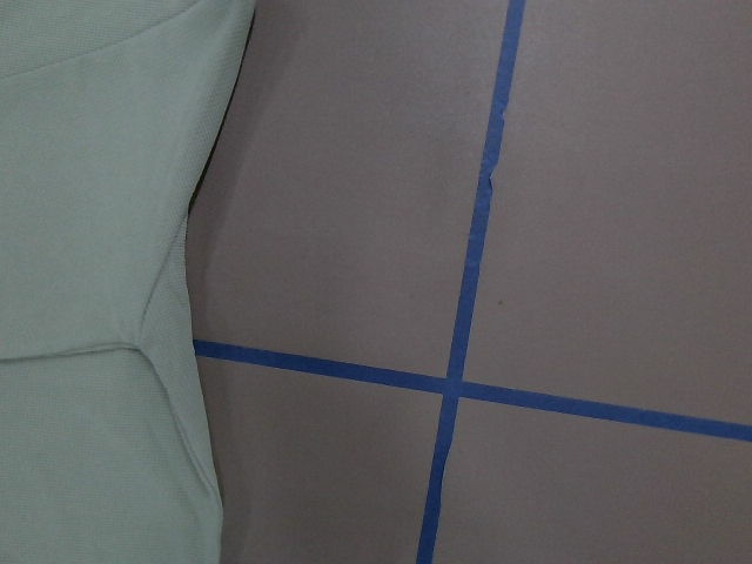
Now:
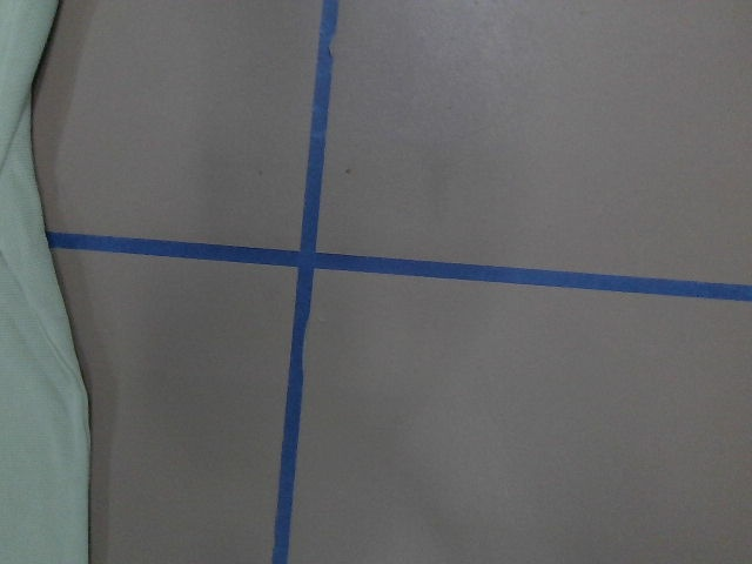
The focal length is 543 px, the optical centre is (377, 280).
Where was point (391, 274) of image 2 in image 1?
[537, 408]
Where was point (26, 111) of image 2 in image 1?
[184, 221]
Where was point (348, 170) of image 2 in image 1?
[500, 301]
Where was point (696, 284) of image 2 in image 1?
out of view
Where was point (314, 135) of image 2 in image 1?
[469, 264]
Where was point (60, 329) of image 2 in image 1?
[200, 440]
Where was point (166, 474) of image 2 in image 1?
out of view
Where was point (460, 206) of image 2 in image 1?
[609, 345]
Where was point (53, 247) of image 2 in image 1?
[198, 356]
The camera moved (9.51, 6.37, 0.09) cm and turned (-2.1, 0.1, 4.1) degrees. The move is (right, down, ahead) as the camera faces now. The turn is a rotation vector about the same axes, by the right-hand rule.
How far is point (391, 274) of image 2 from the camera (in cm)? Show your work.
In image 1: (537, 408)
Lens distortion: small
Without the rotation = (537, 408) rotated by (2.1, -0.1, -4.1) degrees = (543, 376)
Disparity in x = 543 − 391 = 152 px
Pixels from centre = 543 − 377 = 166 px
Depth = (focal length × move right − pixels from centre × move ahead) ÷ disparity = (543 × 9.51 − 166 × 0.09) ÷ 152 = (5163.93 − 14.94) ÷ 152 = 5148.99 ÷ 152 = 33.9 cm
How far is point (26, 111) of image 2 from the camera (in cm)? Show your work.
In image 1: (184, 221)
Lens distortion: small
Without the rotation = (184, 221) rotated by (2.1, -0.1, -4.1) degrees = (178, 215)
Disparity in x = 178 − 26 = 152 px
Pixels from centre = 178 − 377 = -199 px
Depth = (focal length × move right − pixels from centre × move ahead) ÷ disparity = (543 × 9.51 − (-199) × 0.09) ÷ 152 = (5163.93 − (-17.91)) ÷ 152 = 5181.84 ÷ 152 = 34.1 cm
